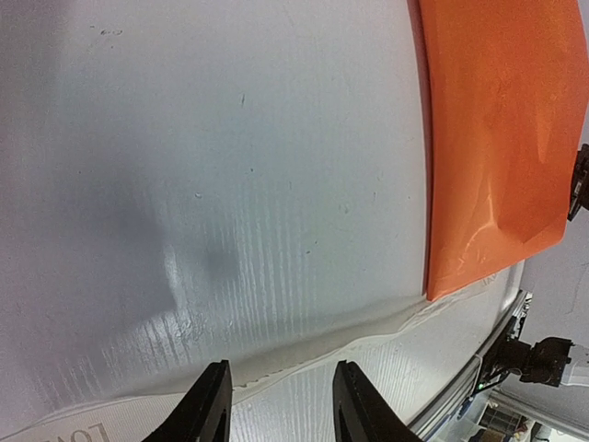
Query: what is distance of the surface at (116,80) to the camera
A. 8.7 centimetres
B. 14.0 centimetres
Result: A
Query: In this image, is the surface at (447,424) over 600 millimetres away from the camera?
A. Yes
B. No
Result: B
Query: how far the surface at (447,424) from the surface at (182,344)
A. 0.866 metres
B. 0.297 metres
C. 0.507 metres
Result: C
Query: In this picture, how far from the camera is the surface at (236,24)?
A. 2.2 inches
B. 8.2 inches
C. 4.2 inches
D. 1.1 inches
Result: C
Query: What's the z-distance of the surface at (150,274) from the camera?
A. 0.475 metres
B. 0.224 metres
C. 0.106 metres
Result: C
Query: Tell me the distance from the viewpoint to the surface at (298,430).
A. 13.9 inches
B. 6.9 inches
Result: B
